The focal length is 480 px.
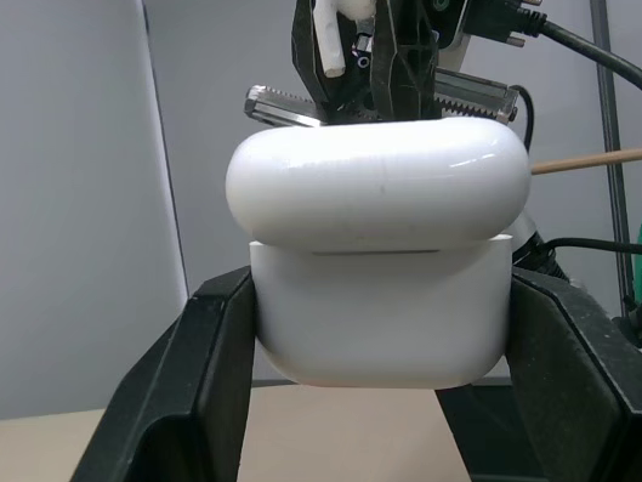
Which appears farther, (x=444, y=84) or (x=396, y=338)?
(x=444, y=84)

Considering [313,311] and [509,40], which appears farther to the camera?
[509,40]

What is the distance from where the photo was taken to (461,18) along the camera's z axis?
0.619 feet

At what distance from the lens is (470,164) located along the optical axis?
0.073 metres

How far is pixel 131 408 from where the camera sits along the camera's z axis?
6.1cm

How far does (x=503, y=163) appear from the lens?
74 mm

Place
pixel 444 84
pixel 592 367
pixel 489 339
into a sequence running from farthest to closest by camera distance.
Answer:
pixel 444 84, pixel 489 339, pixel 592 367

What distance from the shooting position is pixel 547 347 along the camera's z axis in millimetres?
74

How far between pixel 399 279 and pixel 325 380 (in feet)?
0.081

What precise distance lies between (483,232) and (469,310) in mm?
16

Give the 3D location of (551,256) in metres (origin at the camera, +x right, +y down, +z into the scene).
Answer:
(0.152, 0.010, 0.309)

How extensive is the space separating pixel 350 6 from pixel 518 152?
0.105 metres

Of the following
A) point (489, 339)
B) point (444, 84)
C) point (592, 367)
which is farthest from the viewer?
point (444, 84)

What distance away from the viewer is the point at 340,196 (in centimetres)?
7.4

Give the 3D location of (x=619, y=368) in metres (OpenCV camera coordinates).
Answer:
(0.039, 0.017, 0.061)

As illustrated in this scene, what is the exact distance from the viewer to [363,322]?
0.089m

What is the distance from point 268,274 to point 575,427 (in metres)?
0.056

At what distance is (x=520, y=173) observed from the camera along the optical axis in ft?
0.244

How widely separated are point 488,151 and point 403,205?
0.016 meters

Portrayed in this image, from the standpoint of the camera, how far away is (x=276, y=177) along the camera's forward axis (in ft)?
0.248

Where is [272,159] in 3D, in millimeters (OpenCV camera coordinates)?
(-8, -13, 76)

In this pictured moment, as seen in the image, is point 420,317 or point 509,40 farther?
point 509,40

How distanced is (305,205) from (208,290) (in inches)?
0.94
